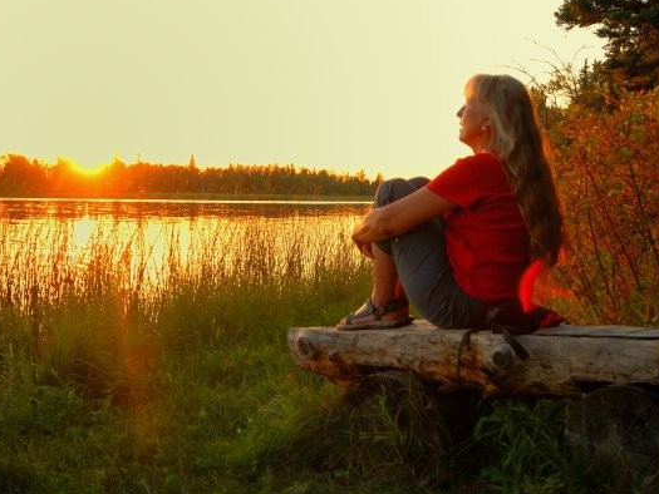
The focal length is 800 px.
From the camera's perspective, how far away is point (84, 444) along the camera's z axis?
4.19m

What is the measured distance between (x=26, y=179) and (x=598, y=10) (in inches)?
1083

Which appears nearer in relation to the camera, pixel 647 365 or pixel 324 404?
pixel 647 365

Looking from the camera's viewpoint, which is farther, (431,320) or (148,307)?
(148,307)

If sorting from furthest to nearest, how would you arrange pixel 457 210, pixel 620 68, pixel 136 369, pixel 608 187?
1. pixel 620 68
2. pixel 136 369
3. pixel 608 187
4. pixel 457 210

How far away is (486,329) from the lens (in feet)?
11.5

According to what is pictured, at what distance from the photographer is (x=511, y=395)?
3347 mm

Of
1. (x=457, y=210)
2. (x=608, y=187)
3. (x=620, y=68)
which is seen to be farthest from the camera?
(x=620, y=68)

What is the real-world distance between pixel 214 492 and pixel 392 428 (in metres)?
0.86

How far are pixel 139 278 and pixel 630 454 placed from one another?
528cm

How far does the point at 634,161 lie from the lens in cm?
441

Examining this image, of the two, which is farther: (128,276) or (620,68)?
(620,68)

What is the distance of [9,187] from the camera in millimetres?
32138

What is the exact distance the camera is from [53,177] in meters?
36.3

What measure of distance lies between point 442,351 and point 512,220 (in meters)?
0.64

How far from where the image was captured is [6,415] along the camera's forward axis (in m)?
4.50

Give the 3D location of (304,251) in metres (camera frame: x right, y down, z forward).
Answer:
(-0.31, 0.05, 9.96)

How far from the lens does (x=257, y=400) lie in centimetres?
491

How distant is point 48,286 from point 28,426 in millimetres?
3029

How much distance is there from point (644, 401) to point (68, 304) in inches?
195

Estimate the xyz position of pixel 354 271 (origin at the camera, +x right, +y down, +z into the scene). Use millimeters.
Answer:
(304, 296, 9786)

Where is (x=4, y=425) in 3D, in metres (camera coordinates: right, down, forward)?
(-1.80, 0.99, 4.43)

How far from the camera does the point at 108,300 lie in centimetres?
697
